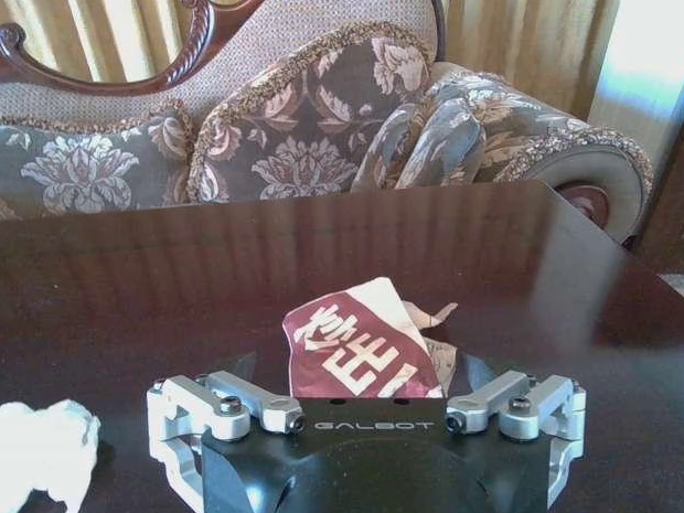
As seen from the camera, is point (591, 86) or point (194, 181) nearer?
point (194, 181)

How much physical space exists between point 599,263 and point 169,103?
1314mm

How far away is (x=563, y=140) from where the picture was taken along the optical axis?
2.599 ft

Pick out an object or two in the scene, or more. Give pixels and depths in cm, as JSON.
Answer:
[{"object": "table", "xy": [156, 269], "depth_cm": 33.7}, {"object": "red-and-white wrapper", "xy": [360, 341], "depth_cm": 26.8}]

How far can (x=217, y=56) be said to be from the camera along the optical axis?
1.406m

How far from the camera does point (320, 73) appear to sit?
1223 millimetres

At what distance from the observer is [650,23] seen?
1.487 m

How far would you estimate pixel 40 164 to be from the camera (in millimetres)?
1233

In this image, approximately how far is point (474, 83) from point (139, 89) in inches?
41.78

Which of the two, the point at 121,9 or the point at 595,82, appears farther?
the point at 595,82

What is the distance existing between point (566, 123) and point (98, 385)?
35.52 inches

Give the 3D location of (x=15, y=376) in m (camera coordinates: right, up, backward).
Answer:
(-0.192, -0.071, -0.250)

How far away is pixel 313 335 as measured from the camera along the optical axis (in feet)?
0.892

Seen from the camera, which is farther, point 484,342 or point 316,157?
point 316,157

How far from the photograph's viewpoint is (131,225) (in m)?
0.397

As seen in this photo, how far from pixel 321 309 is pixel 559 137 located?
0.705 m

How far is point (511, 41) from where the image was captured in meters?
2.015

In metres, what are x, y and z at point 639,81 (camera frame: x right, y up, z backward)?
(1.064, 0.629, -1.548)
